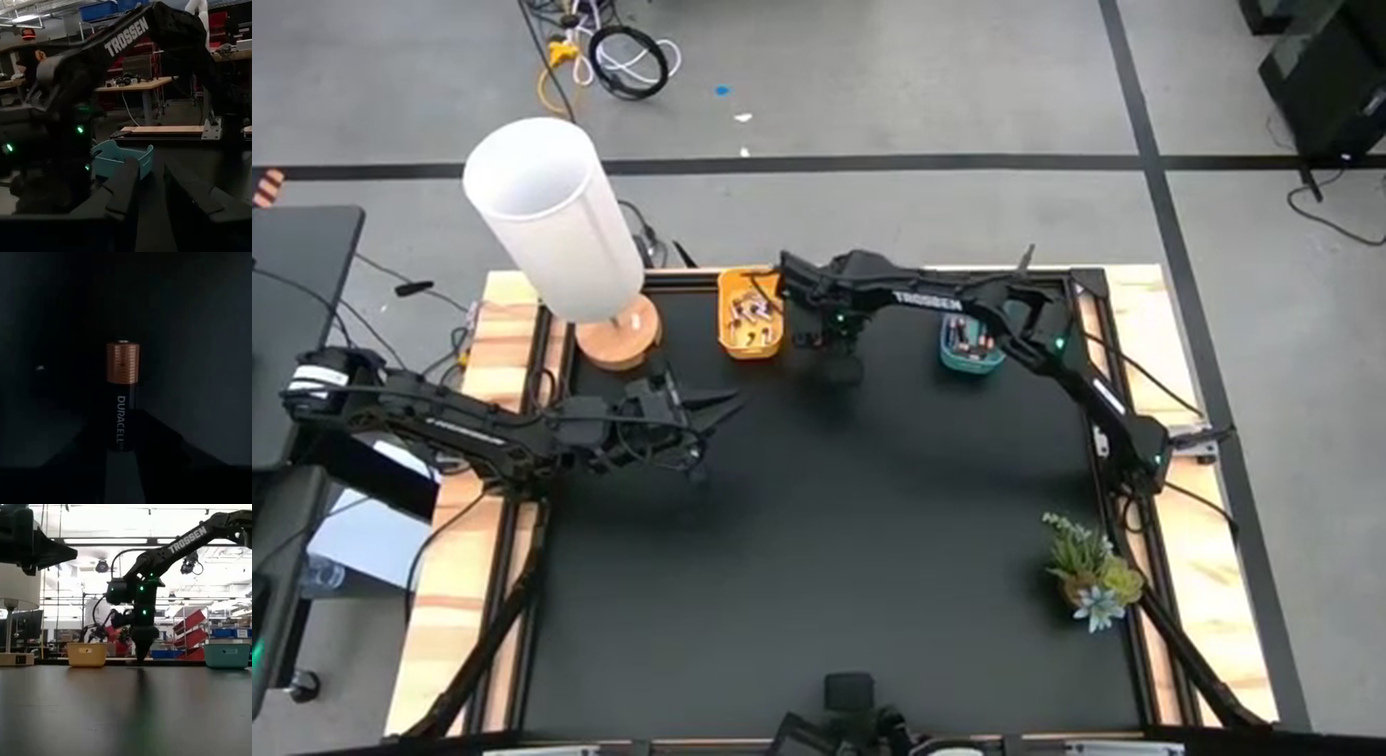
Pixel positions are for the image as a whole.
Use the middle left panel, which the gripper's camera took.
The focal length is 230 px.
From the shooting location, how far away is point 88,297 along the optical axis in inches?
3.97

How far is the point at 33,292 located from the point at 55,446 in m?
0.075

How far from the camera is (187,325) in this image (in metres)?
0.120

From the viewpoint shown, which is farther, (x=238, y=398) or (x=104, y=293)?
(x=238, y=398)

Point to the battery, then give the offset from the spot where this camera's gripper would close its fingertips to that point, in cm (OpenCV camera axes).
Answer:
(121, 404), offset (0.2, -0.7, -1.0)

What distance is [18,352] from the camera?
9.7 centimetres

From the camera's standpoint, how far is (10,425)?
0.341 feet

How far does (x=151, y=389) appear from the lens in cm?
12.3

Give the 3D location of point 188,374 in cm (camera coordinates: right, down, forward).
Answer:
(3.3, -0.2, 12.7)

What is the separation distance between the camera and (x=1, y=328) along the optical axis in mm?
92

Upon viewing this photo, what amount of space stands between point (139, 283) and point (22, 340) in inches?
2.32

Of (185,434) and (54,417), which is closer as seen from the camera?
(54,417)

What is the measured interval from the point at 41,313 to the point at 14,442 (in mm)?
64

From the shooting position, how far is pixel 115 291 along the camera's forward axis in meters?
0.104

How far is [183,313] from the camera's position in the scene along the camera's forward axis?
11.7 cm

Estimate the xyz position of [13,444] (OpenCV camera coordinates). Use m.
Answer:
(-0.056, 0.034, 0.107)

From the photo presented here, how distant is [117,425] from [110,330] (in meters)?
0.044

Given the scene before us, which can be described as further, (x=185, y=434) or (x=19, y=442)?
(x=185, y=434)
